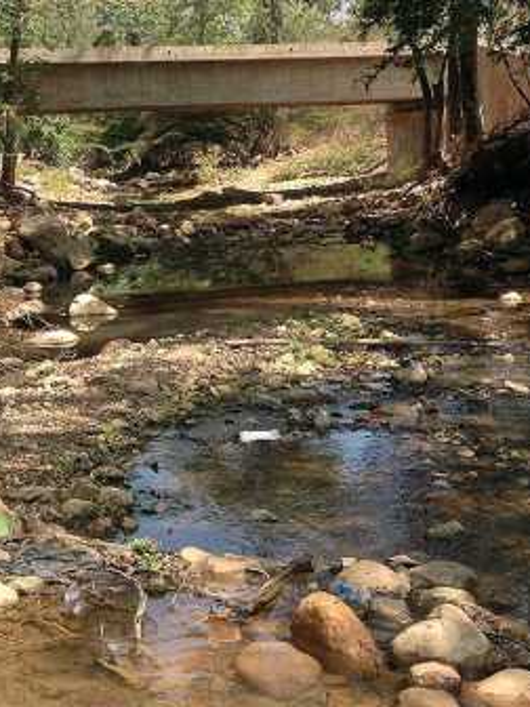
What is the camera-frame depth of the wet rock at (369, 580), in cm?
543.8
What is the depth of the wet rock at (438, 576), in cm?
561.1
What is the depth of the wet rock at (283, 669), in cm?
456.2
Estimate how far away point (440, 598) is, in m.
5.258
